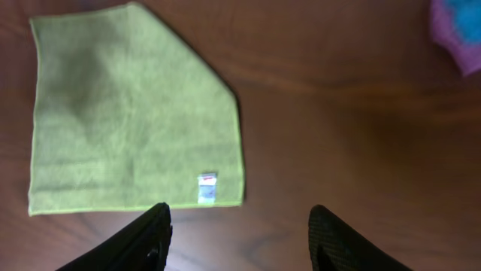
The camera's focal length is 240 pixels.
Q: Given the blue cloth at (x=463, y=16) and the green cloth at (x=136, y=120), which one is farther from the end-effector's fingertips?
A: blue cloth
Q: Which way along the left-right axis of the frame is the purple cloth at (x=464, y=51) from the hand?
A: right
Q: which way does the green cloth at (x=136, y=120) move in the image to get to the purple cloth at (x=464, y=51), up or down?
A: up
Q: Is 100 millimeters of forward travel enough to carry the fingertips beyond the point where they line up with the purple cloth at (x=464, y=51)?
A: No.
